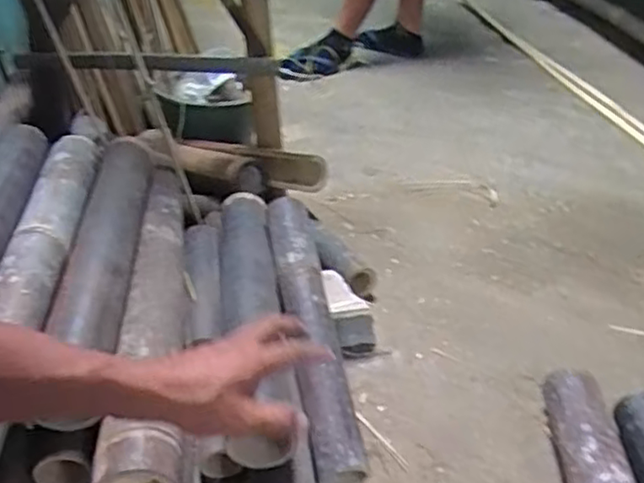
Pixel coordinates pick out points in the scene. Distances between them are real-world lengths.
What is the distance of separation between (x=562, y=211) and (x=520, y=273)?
0.794 feet

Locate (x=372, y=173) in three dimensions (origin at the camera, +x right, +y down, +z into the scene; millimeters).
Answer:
(109, -149, 1423)

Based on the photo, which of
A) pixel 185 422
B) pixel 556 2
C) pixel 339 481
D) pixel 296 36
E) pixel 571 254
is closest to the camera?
pixel 185 422

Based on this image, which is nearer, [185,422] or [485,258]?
[185,422]

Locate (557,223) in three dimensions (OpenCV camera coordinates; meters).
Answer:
(0.461, -0.035, 1.279)

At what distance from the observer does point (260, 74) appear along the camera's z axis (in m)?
1.14

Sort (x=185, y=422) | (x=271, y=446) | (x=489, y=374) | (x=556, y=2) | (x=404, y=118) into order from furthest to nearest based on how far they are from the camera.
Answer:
(x=556, y=2) > (x=404, y=118) > (x=489, y=374) > (x=271, y=446) > (x=185, y=422)

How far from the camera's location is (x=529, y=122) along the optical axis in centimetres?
167.3

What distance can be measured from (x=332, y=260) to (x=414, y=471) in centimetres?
38.3

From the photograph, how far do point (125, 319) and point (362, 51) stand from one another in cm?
134.6

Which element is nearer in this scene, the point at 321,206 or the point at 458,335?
the point at 458,335

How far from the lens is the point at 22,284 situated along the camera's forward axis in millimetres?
691

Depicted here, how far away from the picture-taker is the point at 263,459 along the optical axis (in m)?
0.68

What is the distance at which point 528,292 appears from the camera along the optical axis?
110.2 centimetres

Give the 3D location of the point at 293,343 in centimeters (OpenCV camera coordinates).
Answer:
(-2.5, 8.9, 57.4)

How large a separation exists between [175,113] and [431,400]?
909 mm

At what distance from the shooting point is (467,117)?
5.435ft

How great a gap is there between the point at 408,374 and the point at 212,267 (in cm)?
31.4

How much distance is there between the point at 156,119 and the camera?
149.2cm

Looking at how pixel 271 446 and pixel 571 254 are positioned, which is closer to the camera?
pixel 271 446

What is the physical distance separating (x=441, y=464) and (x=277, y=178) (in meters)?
0.57

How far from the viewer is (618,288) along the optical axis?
112.5cm

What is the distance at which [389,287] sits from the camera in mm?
1076
